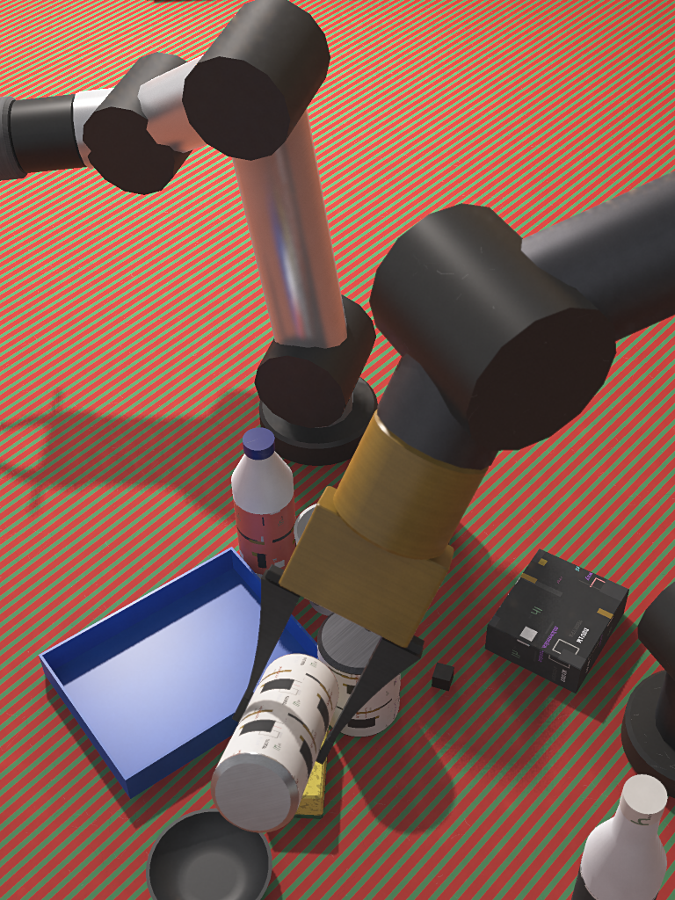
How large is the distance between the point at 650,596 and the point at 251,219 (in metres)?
0.54

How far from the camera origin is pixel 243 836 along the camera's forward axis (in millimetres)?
1098

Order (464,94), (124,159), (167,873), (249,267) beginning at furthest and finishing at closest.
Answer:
(464,94), (249,267), (124,159), (167,873)

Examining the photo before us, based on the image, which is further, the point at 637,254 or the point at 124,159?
the point at 124,159

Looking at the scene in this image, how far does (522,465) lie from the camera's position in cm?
140.8

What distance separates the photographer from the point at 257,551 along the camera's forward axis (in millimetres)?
1265

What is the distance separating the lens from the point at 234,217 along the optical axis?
1.74 meters

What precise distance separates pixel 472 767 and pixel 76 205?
3.268 ft

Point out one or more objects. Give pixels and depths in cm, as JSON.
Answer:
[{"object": "can", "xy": [276, 744], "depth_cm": 74.8}, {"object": "bowl", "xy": [208, 860], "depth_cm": 109.2}]

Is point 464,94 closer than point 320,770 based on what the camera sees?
No

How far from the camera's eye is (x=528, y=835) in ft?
3.63

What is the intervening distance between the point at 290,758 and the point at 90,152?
772mm

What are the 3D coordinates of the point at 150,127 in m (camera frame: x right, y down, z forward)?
(-0.183, -0.316, 1.254)

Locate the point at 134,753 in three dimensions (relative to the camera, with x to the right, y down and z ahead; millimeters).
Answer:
(-185, 277, 1166)

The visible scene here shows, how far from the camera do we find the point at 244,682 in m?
1.22

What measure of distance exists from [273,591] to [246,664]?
485 millimetres

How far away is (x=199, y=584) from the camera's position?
4.240 ft

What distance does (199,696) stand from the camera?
1.21m
